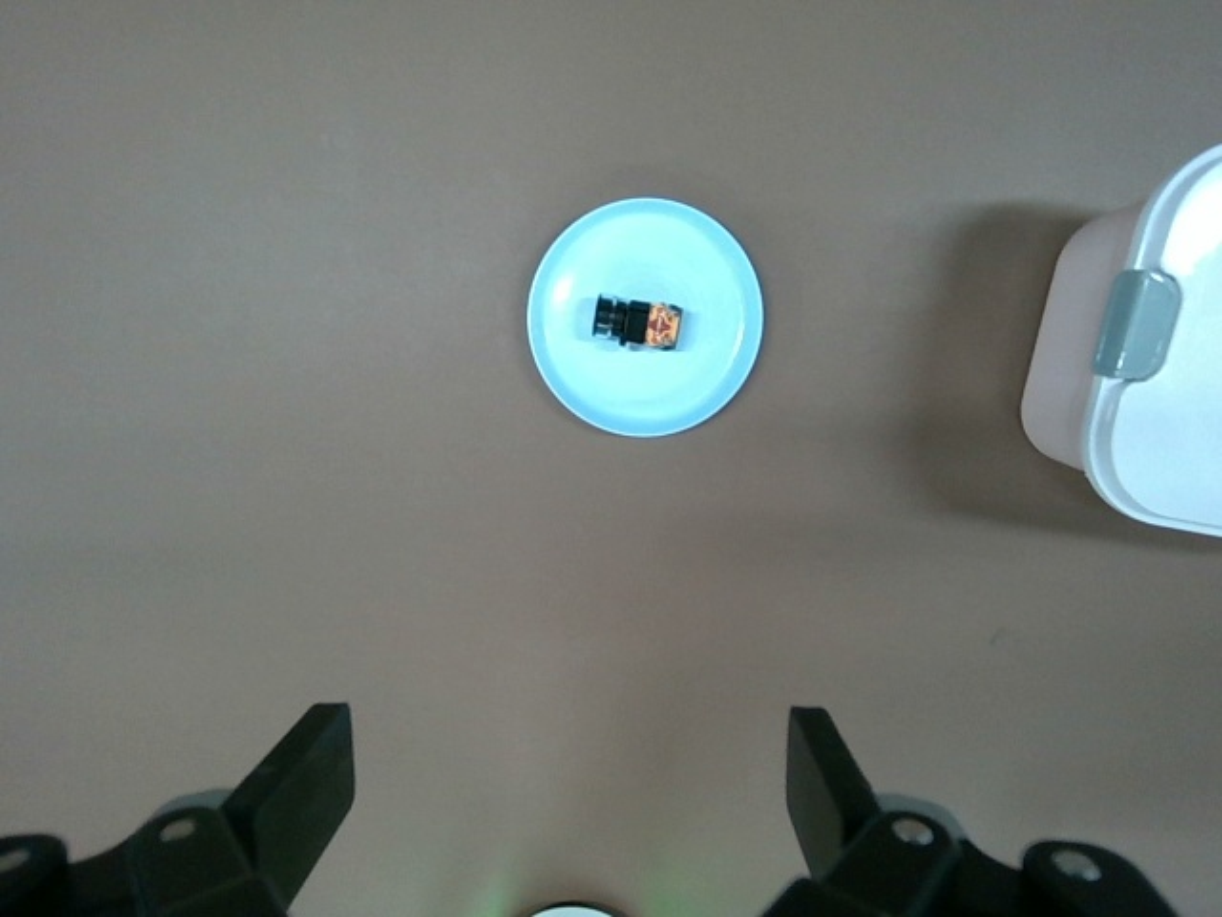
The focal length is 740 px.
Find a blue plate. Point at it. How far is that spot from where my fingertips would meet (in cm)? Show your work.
Where the fingertips would meet: pixel (570, 746), depth ~ 16.4 cm
Blue plate: pixel (652, 249), depth ~ 58.9 cm
Ahead = object depth - fingertip depth = 58.9 - 16.4 = 42.5 cm
Right of the fingertips ~ 3.8 cm
Down from the fingertips ~ -23.5 cm
Straight-line distance = sqrt(ahead**2 + right**2 + down**2) = sqrt(42.5**2 + 3.8**2 + (-23.5)**2) = 48.7 cm
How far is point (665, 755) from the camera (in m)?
0.673
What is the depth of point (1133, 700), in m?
0.655
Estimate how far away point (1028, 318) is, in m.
0.599
